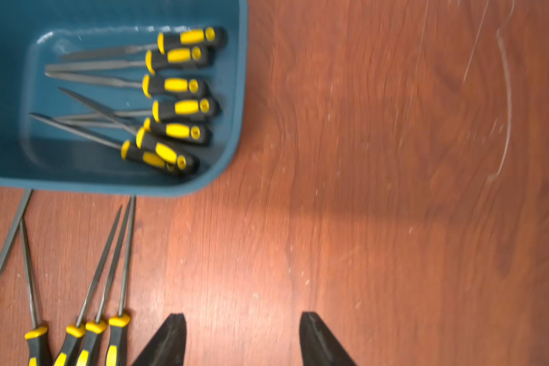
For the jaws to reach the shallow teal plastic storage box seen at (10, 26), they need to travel 221 millimetres to the left, 118 millimetres up and 198 millimetres forward.
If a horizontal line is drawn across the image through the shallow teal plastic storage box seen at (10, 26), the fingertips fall below it.
